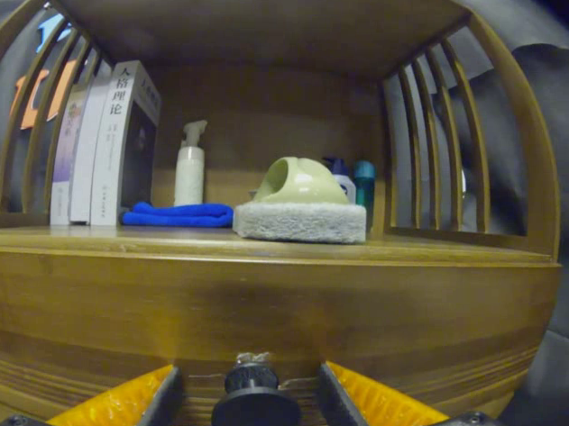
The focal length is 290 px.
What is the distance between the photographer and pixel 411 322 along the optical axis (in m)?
0.141

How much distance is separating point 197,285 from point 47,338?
4.01 inches

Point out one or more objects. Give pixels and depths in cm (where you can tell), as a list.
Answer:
- countertop [24, 239]
- folded blue cloth [178, 215]
- teal bottle [364, 180]: 56.5 cm
- white pump bottle [189, 167]: 52.1 cm
- round dark drawer knob [255, 412]: 8.9 cm
- pale green handle [315, 182]

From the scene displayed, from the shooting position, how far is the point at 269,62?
0.526 meters

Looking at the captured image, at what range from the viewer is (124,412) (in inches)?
2.78

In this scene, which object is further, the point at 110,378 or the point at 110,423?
the point at 110,378

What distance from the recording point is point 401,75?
0.463 meters

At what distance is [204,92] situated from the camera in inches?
24.55

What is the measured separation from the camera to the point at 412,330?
14.2 cm

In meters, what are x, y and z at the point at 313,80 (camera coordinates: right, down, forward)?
(0.076, -0.356, 0.606)

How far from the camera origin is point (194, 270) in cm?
12.3

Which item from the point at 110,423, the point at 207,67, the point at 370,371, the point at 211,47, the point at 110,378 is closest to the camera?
the point at 110,423

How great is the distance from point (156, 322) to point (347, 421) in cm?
10.1

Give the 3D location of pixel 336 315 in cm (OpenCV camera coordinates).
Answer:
(2.7, 5.7, 13.4)

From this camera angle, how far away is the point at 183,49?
446 millimetres

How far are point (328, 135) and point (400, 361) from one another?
2.005 feet

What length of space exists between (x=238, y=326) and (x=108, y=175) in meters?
0.333
